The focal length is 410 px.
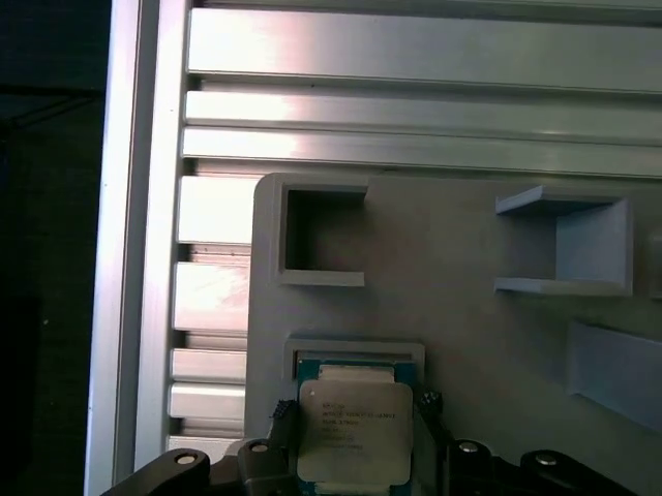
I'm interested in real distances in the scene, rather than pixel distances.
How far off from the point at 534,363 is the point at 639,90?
136 millimetres

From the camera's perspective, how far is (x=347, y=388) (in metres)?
0.153

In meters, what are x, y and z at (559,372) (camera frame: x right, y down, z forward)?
(0.101, 0.053, 0.179)

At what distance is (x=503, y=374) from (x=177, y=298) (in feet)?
0.494

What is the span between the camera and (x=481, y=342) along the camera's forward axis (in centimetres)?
18.0

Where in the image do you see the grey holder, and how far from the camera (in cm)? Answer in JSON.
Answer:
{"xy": [465, 238], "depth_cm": 18.1}

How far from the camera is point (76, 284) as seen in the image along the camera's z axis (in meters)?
1.029

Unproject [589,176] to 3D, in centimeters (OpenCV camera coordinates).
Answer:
(12.0, -3.6, 18.8)

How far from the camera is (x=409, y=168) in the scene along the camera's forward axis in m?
0.189

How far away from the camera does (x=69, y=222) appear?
3.393 ft

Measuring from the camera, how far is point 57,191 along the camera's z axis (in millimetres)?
1038

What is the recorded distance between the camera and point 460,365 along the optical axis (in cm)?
18.0

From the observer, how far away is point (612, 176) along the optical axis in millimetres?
188

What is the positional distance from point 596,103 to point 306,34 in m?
0.139

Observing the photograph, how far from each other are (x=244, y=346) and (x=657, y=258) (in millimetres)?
188

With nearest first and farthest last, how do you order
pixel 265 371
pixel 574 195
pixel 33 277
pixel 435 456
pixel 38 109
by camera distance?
pixel 435 456, pixel 574 195, pixel 265 371, pixel 38 109, pixel 33 277

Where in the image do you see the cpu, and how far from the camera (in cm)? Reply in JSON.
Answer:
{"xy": [354, 443], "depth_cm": 15.2}

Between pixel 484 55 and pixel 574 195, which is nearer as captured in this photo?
pixel 574 195
